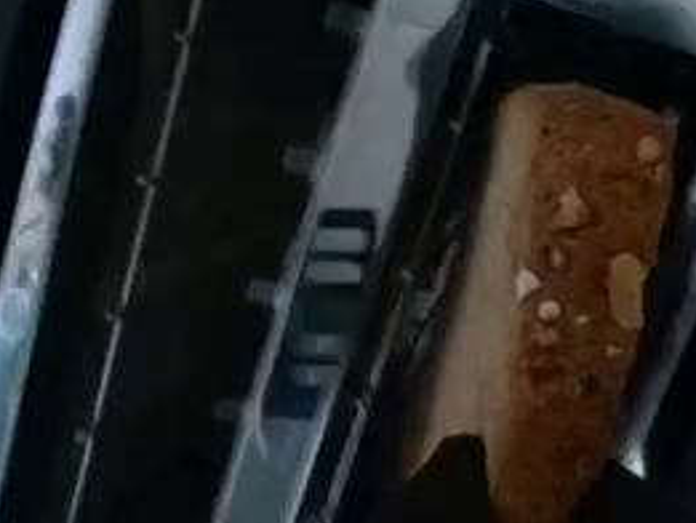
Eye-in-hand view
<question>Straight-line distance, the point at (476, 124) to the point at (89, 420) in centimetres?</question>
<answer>Best guess: 7.8 centimeters.</answer>
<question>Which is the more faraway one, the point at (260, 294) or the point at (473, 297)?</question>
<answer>The point at (260, 294) sits farther back.</answer>
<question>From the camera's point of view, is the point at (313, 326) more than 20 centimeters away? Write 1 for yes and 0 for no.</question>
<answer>0</answer>
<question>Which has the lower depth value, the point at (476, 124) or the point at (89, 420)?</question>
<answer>It looks like the point at (476, 124) is nearer.</answer>
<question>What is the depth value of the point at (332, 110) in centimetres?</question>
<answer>About 12.0 centimeters from the camera.</answer>
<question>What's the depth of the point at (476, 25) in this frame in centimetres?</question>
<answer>I'd say 11.0 centimeters.</answer>
